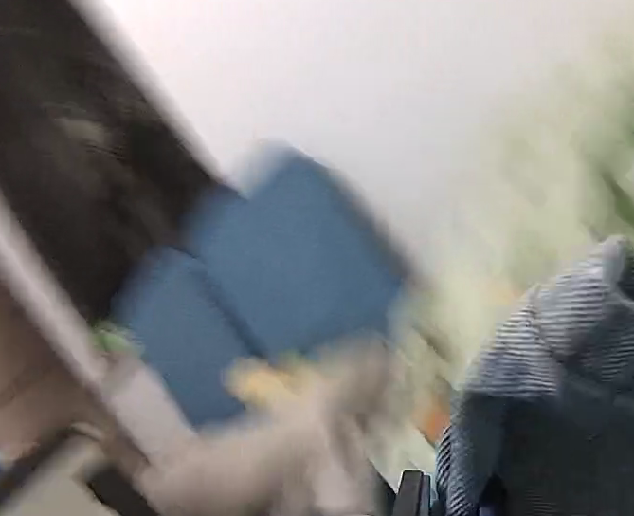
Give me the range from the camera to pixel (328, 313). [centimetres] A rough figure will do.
130 cm.
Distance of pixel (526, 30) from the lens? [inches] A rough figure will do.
40 in.
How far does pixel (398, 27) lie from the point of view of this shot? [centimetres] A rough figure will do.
112 cm.
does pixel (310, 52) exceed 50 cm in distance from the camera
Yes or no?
Yes.
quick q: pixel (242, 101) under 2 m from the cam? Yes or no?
Yes.
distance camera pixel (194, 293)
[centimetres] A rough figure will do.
144 cm.
